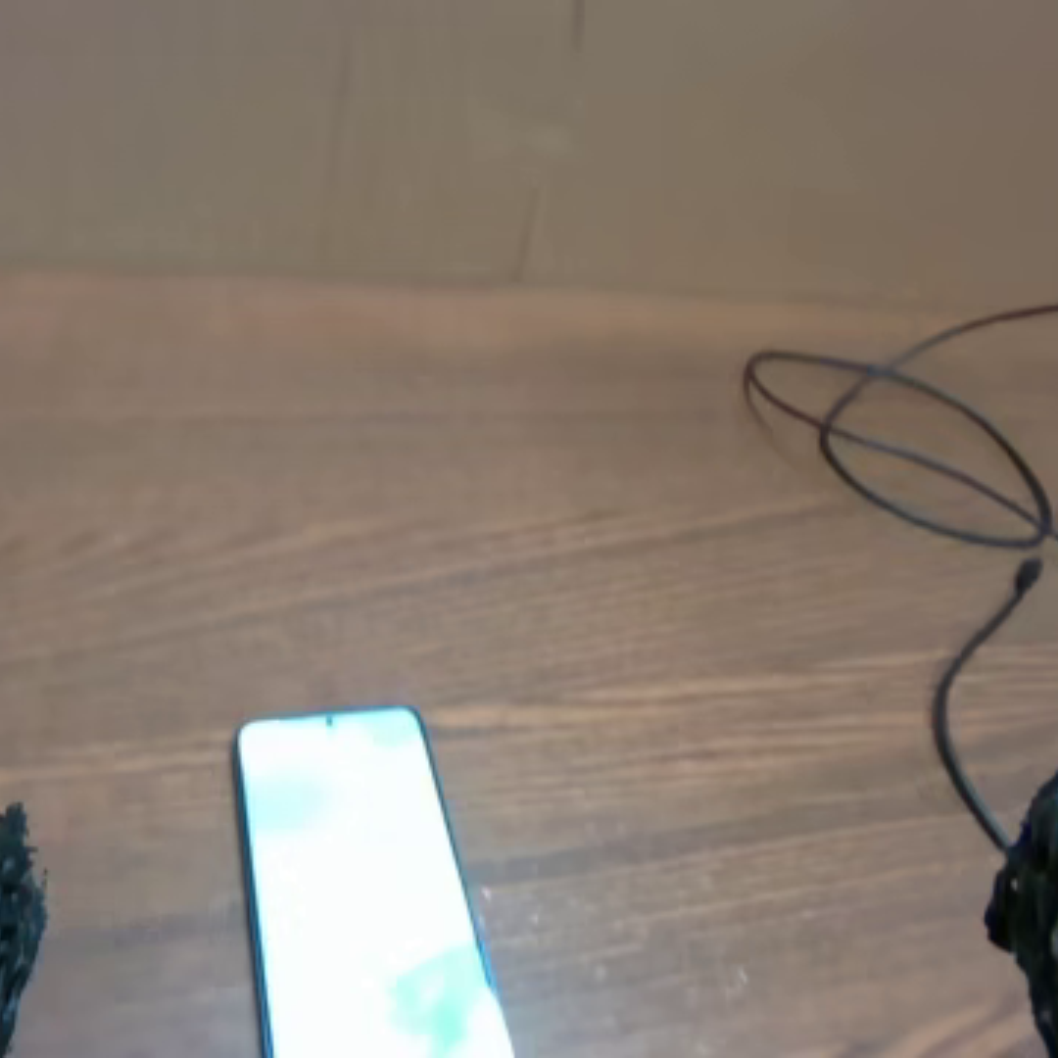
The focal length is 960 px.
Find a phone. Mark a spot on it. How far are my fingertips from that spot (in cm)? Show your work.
Where the fingertips would meet: at (483, 868), depth ≈ 9.5 cm
Phone: at (377, 985), depth ≈ 31.0 cm
Forward = object depth − fingertip depth = 31.0 − 9.5 = 21.5 cm
Right of the fingertips ≈ -3.7 cm
Down from the fingertips ≈ 11.5 cm
Distance = √(forward² + right² + down²) = √(21.5² + (-3.7)² + 11.5²) = 24.7 cm
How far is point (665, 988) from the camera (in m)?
0.338
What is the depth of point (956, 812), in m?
0.426
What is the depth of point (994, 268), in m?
0.846
